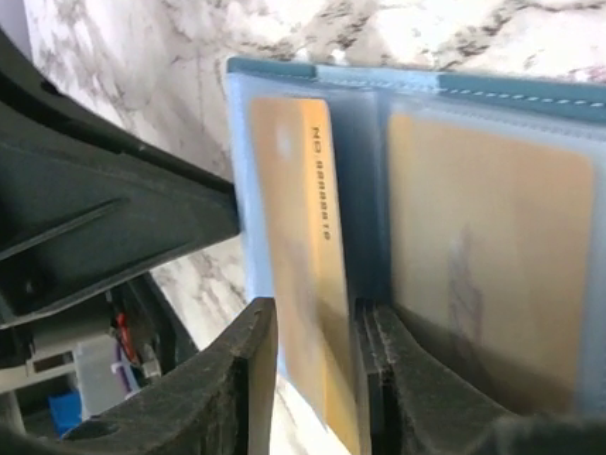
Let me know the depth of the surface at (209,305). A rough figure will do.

Roughly 28 centimetres.

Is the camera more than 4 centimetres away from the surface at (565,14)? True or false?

True

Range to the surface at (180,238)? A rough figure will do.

It's roughly 20 centimetres from the lens.

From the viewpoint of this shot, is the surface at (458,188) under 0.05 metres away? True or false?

False

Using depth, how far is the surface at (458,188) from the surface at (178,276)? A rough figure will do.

It's about 23 centimetres.

